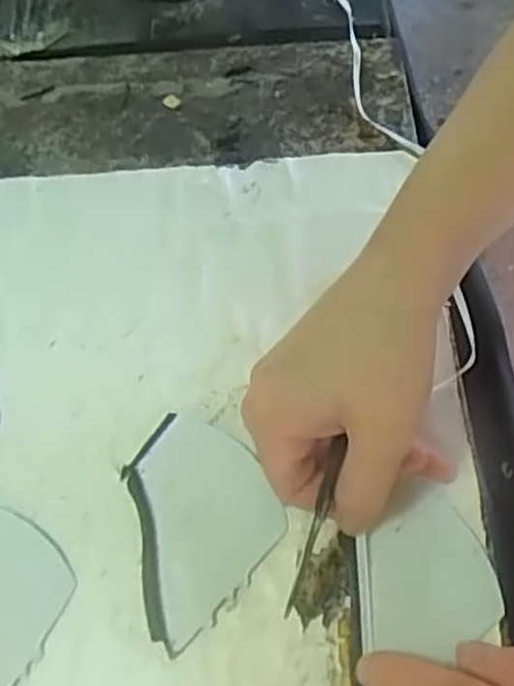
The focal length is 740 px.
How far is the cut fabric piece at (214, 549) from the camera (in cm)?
31.8
